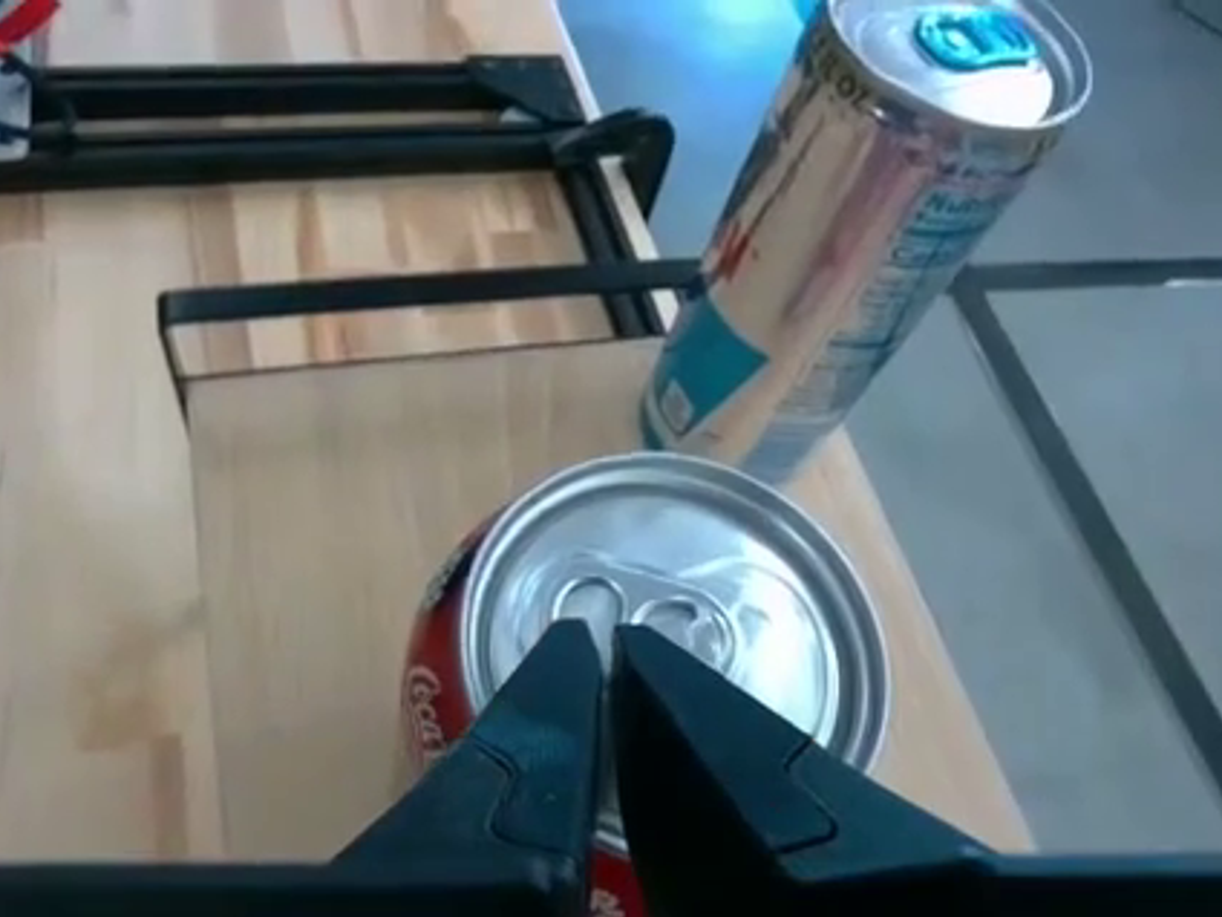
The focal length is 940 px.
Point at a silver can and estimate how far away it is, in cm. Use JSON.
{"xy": [932, 90], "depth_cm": 16.6}
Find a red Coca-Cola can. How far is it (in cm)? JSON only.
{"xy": [649, 537], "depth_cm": 14.2}
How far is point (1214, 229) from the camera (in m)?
2.067
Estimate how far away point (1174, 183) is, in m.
2.132
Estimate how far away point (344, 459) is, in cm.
26.4
